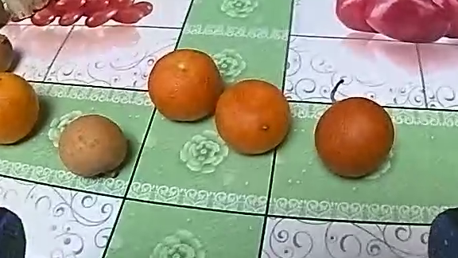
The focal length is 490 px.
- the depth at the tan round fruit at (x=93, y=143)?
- 19.2 centimeters
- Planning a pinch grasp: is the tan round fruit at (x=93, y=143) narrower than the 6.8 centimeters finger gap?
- Yes
